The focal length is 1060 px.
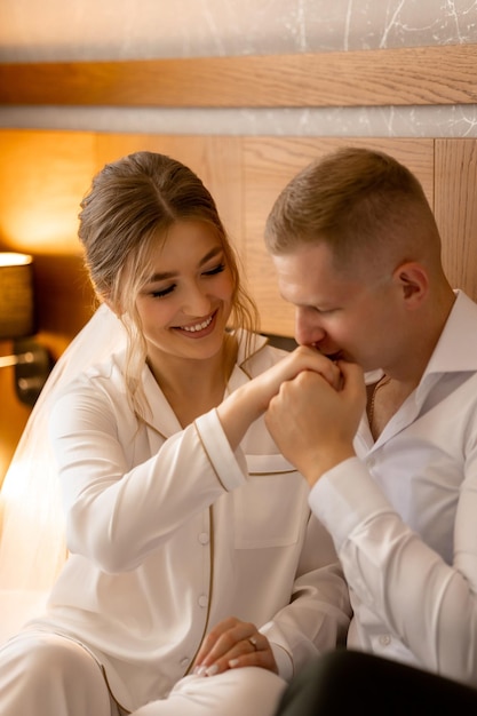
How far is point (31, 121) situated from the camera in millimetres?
3168

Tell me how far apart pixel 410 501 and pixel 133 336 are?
62 cm

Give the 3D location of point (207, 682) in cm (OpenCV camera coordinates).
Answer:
(-4, 46, 150)

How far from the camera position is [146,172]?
1.84 meters

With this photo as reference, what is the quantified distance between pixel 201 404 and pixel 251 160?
2.31ft

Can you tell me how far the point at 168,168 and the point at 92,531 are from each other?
0.64 m

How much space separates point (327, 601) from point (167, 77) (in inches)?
55.5

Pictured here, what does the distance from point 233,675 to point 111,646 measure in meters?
0.33

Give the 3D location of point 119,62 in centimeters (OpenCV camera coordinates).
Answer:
(-31, -76, 273)

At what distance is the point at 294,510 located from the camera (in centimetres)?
186

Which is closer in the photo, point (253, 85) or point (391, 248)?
point (391, 248)

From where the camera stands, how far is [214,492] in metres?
1.55

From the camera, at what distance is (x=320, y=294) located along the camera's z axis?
1443 mm

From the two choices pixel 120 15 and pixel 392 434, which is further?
pixel 120 15

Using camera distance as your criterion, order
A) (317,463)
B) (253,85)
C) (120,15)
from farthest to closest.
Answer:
1. (120,15)
2. (253,85)
3. (317,463)

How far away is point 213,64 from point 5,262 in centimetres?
106

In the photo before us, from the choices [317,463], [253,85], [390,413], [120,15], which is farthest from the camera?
[120,15]

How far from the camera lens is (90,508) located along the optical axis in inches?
63.9

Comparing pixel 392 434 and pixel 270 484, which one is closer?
pixel 392 434

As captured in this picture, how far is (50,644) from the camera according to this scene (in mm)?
1657

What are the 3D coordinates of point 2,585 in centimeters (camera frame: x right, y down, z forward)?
(-50, 48, 225)

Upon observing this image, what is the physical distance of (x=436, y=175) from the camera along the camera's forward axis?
76.8 inches

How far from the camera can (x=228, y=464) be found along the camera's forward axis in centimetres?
152
